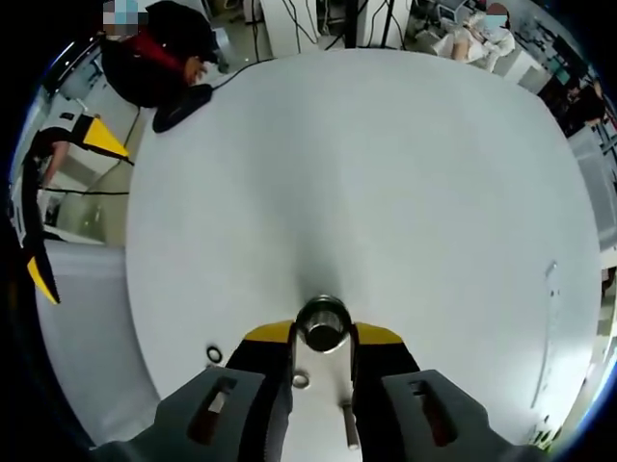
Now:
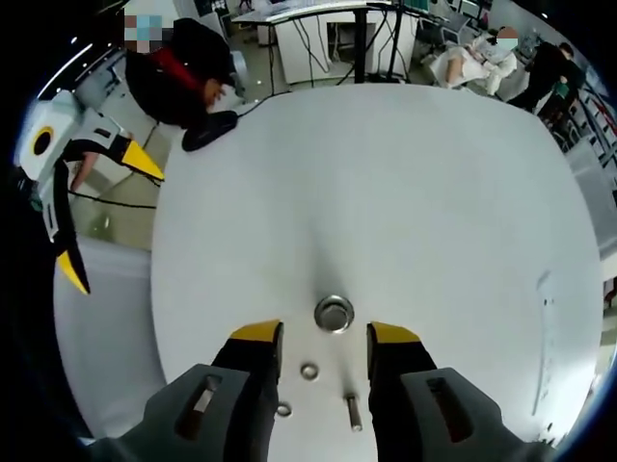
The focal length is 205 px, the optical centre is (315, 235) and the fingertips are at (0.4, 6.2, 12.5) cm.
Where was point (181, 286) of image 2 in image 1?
[156, 286]
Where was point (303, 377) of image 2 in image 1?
[294, 385]
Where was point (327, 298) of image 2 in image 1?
[315, 298]
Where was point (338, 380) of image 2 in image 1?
[333, 387]
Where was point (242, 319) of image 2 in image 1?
[229, 322]
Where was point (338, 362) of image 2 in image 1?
[332, 368]
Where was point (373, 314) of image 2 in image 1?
[370, 314]
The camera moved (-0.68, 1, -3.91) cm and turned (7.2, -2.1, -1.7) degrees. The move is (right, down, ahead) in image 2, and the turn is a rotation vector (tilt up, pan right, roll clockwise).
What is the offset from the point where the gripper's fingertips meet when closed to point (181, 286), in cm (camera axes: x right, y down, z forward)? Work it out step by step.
Match in image 1: (156, 286)
Lens distortion: significant, but it mostly cancels in the depth
Without the rotation = (156, 286) rotated by (-7.2, 2.1, 1.7) degrees = (160, 308)
Shift in y = 308 - 286 = 22 px
Pixels from centre = 308 - 235 = 73 px
Depth = (focal length * move down - pixels from centre * move ahead) / shift = (205 * 1 - 73 * (-3.91)) / 22 = (205 - (-285.43)) / 22 = 490.43 / 22 = 22.3 cm
Right of the camera ≈ -17.7 cm
Down from the camera ≈ 6.7 cm
Offset = (right, down, depth) - fingertips = (-17.7, 6.7, 22.3) - (0.4, 6.2, 12.5) = (-18.1, 0.5, 9.8) cm
Between the fingers? no
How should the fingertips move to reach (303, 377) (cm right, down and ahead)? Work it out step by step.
Match in image 1: (294, 385)
Lens distortion: too large to triangulate
Estimated depth ≈ 17.5 cm
Right of the camera ≈ -1.3 cm
Down from the camera ≈ 14.7 cm
Offset = (right, down, depth) - fingertips = (-1.3, 14.7, 17.5) - (0.4, 6.2, 12.5) = (-1.7, 8.5, 5.0) cm
Between the fingers? no
